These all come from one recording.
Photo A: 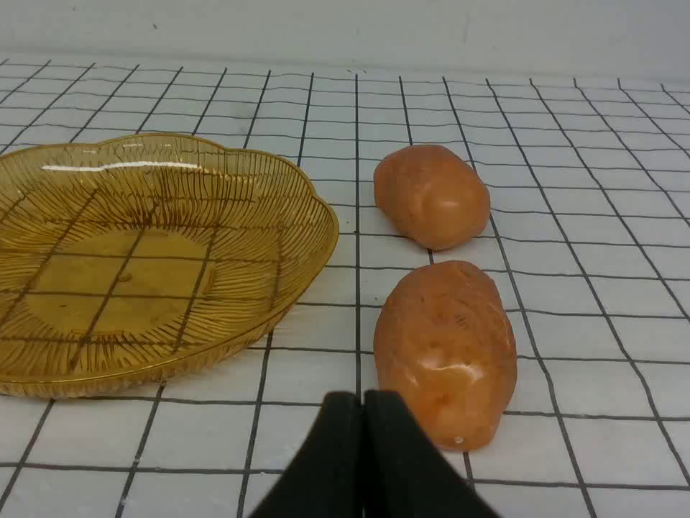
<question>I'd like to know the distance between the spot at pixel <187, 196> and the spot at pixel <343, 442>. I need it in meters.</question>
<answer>0.385 m</answer>
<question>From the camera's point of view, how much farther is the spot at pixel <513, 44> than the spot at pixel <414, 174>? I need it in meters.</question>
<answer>0.310 m</answer>
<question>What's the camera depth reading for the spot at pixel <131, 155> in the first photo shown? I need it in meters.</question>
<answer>0.455 m</answer>
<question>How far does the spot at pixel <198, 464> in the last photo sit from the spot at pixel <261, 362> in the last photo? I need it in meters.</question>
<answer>0.069 m</answer>
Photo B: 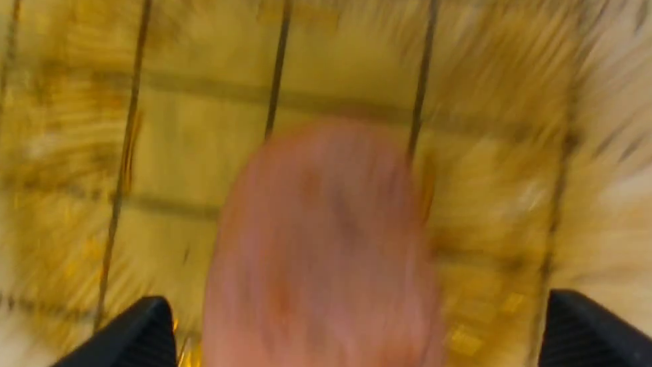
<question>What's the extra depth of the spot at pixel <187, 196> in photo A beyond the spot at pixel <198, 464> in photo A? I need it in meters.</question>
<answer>0.171 m</answer>
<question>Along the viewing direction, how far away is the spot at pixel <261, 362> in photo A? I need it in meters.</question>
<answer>0.341 m</answer>
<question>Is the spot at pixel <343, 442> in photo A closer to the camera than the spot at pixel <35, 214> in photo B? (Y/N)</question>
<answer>Y</answer>
